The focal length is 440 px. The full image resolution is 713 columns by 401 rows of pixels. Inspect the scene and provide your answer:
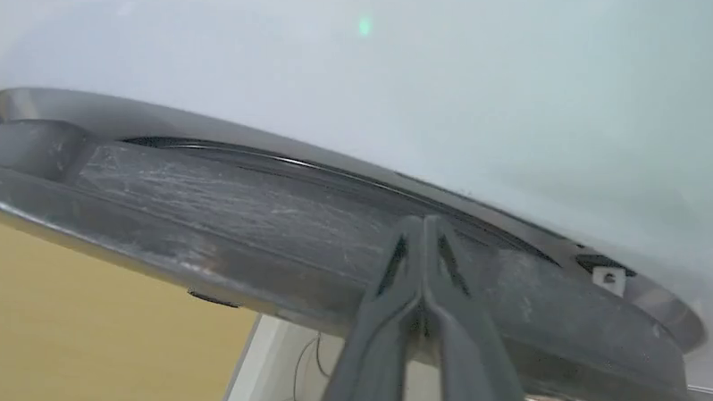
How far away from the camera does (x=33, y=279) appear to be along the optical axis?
0.97 metres

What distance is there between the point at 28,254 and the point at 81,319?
173 millimetres

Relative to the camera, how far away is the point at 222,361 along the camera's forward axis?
119.7cm

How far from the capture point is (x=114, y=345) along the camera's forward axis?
41.53 inches

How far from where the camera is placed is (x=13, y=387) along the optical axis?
3.120 feet

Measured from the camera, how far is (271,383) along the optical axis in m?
1.22

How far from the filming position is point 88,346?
102.6 cm

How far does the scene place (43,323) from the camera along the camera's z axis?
0.98 m

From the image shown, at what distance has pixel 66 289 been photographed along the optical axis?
1.00 m

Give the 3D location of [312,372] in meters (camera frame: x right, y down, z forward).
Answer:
(-0.107, 0.425, 1.103)

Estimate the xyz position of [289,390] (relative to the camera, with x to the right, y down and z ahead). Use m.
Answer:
(-0.170, 0.485, 1.146)

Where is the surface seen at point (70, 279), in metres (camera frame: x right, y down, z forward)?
(-0.604, 0.167, 1.006)

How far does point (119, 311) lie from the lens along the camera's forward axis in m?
1.06
